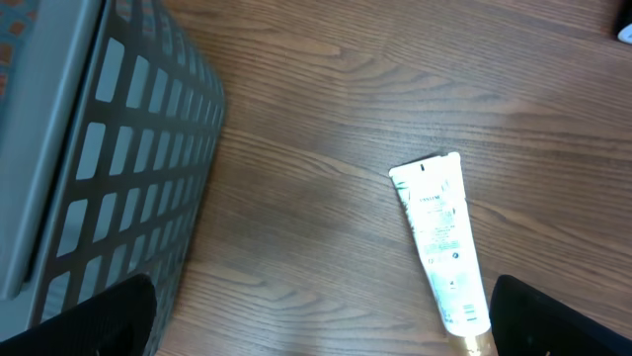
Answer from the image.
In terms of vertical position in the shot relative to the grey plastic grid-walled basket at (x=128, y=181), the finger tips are further down.
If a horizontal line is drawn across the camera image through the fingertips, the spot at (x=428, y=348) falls below it.
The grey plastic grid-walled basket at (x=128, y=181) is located 13.9 cm from the end effector's fingertips.
